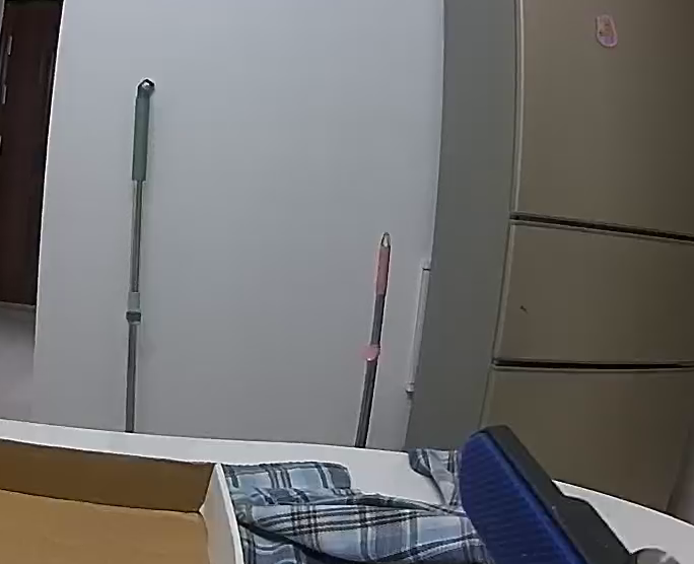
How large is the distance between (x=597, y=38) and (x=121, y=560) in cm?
110.9

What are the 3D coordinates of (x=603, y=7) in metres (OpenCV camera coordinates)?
(0.510, -0.491, 1.026)

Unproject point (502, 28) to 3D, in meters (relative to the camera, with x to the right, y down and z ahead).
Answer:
(0.315, -0.464, 1.091)

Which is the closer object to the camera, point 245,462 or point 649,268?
point 245,462

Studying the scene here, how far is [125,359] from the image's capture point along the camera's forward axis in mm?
1438

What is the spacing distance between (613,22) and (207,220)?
1.002 m

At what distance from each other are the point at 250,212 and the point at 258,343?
12.43 inches

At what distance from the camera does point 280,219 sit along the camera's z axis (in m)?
1.473

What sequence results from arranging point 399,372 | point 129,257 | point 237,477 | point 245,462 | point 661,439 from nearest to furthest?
point 237,477, point 245,462, point 661,439, point 129,257, point 399,372

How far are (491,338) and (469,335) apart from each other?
0.119 meters

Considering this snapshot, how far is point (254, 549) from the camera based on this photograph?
375mm

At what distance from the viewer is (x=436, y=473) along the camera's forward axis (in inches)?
20.38

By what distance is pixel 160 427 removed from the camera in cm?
147.3

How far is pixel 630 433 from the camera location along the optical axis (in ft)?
3.798

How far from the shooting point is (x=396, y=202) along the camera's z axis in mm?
1520

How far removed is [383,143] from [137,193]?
0.603 meters

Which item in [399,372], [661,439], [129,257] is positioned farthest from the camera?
[399,372]

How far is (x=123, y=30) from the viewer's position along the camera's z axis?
4.419 feet

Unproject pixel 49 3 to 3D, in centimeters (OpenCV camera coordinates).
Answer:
(-198.9, -195.7, 365.6)

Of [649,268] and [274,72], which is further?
[274,72]

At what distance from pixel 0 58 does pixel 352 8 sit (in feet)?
11.036

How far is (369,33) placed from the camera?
4.780 feet

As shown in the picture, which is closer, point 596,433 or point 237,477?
point 237,477
